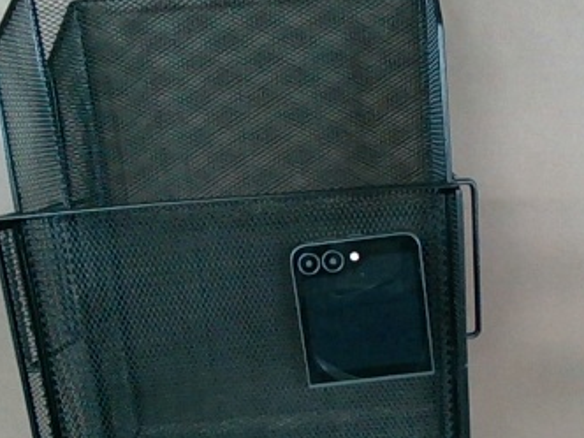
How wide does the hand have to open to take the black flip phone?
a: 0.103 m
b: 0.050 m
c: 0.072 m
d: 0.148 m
c
